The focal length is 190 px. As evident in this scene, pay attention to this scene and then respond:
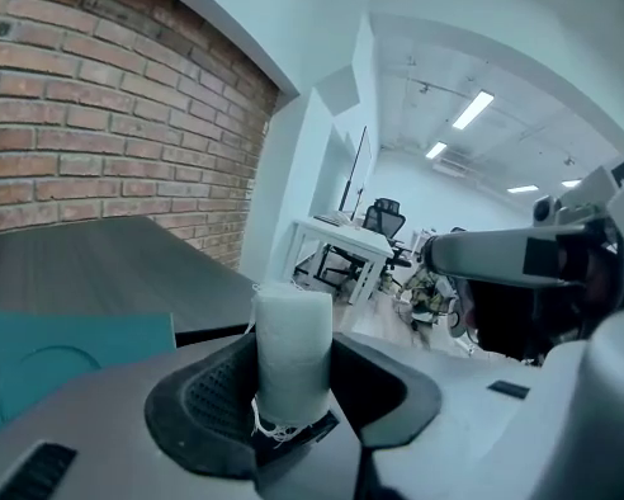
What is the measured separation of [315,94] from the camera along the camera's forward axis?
0.813 metres

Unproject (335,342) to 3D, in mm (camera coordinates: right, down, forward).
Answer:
(12, 47, 92)

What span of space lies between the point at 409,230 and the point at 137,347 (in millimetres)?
5468

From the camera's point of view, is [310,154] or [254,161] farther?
[310,154]

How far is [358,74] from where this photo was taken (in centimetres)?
80.8

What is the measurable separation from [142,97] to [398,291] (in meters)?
2.960

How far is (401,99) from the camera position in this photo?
9.049ft

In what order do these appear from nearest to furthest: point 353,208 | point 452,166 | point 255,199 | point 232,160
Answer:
point 232,160 < point 255,199 < point 353,208 < point 452,166

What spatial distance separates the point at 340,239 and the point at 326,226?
0.166 m

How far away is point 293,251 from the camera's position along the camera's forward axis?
1.209 m

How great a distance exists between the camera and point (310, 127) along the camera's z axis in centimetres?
91.1

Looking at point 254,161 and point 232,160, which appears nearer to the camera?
point 232,160

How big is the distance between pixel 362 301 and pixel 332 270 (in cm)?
125.6

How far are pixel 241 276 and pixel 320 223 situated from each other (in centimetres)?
91.0

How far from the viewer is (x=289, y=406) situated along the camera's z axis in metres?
0.084

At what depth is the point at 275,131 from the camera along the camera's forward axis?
34.34 inches

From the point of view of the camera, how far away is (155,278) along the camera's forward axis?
0.264m

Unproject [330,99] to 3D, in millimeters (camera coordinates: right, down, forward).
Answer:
(124, -868, 928)

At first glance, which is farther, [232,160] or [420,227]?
[420,227]

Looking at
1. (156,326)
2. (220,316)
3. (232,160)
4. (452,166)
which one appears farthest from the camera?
(452,166)

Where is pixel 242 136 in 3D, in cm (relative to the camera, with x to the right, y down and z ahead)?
(-30.7, -51.8, 74.8)

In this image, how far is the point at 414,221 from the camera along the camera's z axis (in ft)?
15.585

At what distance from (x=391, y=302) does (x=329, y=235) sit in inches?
65.94
